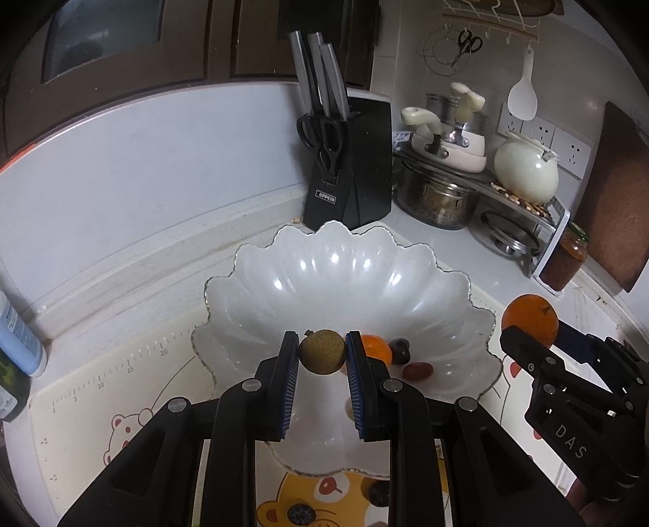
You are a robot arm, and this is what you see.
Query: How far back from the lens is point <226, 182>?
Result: ~0.336 metres
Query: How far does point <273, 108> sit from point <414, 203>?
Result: ~0.341 metres
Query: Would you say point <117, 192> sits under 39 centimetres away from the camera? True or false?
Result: true
